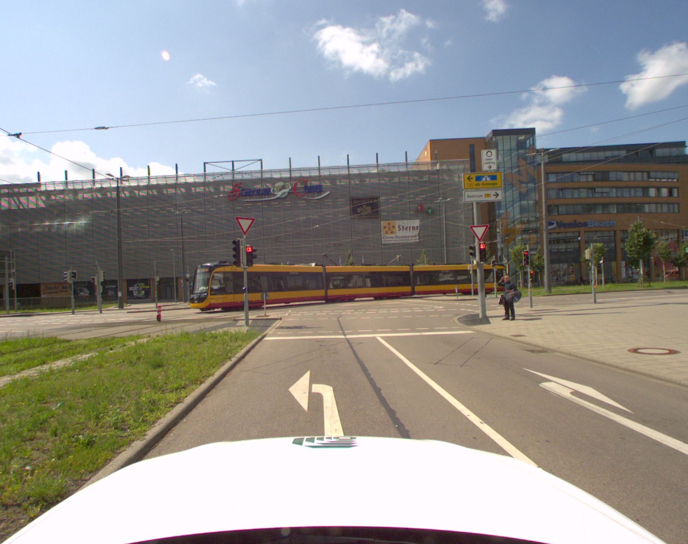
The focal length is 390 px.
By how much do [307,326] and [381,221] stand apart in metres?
58.7

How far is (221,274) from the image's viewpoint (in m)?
26.9

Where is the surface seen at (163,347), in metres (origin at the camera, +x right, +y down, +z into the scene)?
(-4.21, 1.74, 8.81)

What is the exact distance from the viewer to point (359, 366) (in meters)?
7.69

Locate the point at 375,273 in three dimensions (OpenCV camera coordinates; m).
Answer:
(3.00, 0.15, 39.47)

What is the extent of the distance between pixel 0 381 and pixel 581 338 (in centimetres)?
1241

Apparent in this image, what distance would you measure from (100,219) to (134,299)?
16037 mm

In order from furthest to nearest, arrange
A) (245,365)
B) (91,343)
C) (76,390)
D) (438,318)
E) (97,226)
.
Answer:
1. (97,226)
2. (438,318)
3. (91,343)
4. (245,365)
5. (76,390)

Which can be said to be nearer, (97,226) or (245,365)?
(245,365)

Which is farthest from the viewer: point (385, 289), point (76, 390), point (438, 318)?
point (385, 289)

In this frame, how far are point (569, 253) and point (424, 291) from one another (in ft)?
169

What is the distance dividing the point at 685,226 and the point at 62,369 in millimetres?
107992

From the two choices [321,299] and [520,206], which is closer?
[321,299]

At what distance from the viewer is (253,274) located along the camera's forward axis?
29.1m

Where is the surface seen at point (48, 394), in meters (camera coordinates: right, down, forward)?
(-4.17, 1.70, 5.23)

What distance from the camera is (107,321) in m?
21.5

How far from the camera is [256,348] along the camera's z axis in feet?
32.7

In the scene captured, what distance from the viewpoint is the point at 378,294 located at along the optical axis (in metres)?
39.1

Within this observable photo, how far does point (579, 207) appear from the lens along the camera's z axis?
79.8 metres

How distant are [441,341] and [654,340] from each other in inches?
183

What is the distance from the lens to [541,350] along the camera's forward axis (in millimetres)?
9232

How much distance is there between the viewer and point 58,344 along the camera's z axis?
11.2 meters

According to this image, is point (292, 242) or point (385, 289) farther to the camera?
point (292, 242)
